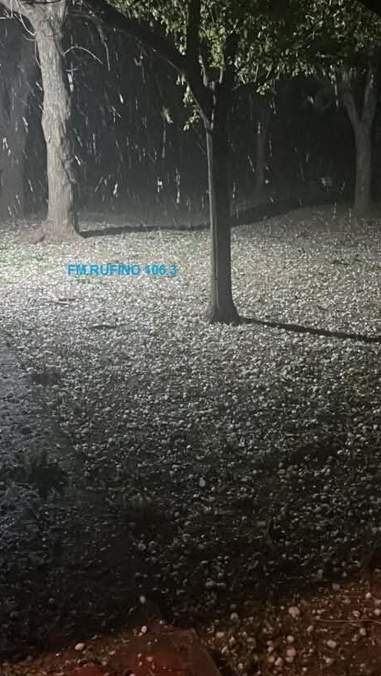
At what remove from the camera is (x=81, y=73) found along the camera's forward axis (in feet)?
86.9

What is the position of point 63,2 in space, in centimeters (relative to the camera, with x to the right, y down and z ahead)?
(-299, -793, 1622)

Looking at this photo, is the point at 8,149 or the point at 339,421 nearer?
the point at 339,421

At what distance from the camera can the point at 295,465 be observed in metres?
5.32

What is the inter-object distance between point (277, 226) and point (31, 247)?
6694 millimetres

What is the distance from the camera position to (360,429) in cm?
579

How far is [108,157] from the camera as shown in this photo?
95.0 feet

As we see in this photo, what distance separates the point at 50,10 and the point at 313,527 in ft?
50.6

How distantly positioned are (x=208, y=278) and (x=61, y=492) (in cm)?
825

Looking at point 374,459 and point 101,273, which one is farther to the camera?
point 101,273

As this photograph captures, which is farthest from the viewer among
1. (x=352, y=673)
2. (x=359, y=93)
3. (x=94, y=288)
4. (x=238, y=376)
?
(x=359, y=93)

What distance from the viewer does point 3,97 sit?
22401 millimetres

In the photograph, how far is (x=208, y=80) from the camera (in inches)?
329

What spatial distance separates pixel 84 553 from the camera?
4347mm

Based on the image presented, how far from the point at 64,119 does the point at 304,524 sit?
14.7 metres

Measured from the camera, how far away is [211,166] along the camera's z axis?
28.8 ft

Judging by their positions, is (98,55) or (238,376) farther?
(98,55)

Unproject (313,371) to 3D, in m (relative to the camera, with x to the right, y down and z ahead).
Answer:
(1.33, 0.36, 7.29)

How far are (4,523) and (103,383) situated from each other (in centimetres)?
269

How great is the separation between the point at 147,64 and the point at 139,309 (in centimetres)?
1898

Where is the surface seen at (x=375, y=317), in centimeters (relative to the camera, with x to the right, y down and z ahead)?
(262, -28, 948)

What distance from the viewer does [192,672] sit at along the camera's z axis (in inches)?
131

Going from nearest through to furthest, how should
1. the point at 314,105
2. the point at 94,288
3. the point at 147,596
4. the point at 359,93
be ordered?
the point at 147,596, the point at 94,288, the point at 359,93, the point at 314,105
